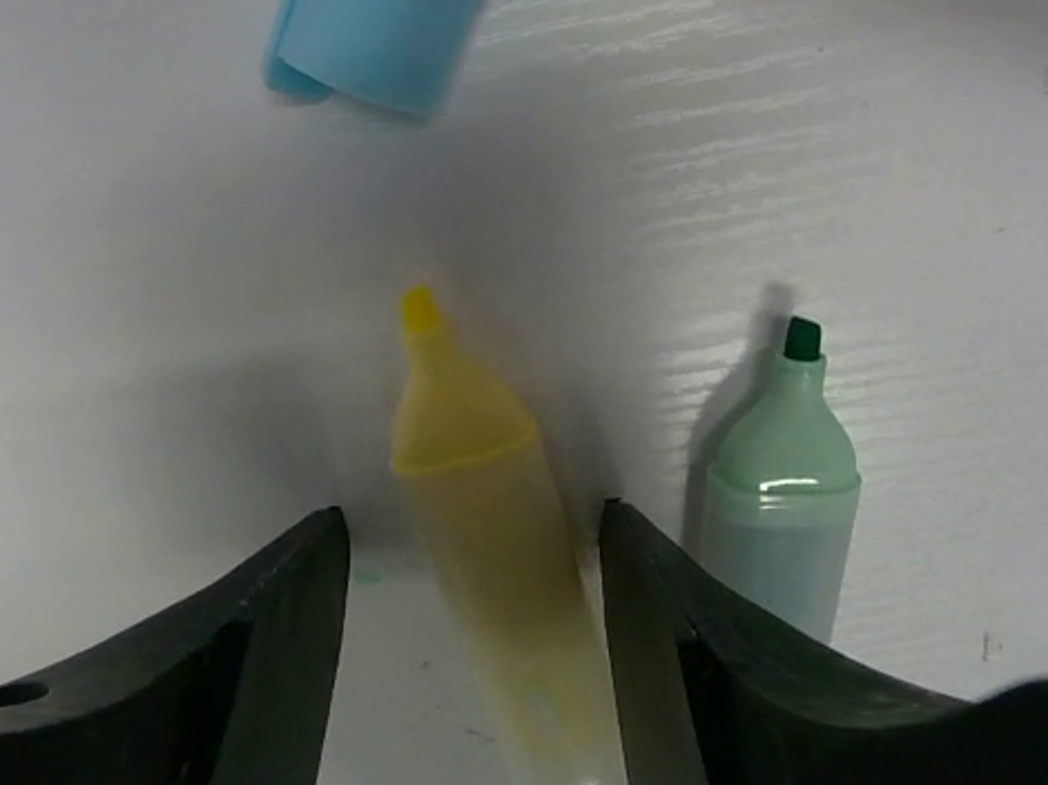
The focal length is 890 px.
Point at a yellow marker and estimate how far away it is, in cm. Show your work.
Pixel: (467, 453)
Opposite edges: (440, 577), (567, 528)
Size in the image = √((567 - 440)² + (577 - 528)²) = 136 px
Actual size ≈ 2.2 cm
Depth = focal length × actual size / size in the image = 890 × 2.2 / 136 = 14.4 cm
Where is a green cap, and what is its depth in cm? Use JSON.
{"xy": [803, 335], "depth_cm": 13.2}
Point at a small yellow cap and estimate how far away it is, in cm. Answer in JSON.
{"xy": [422, 315], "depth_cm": 13.4}
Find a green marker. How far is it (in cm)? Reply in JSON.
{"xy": [783, 482], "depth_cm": 13.8}
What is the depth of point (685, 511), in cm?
15.0
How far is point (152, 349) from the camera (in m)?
0.14
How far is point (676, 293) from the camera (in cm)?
13.4
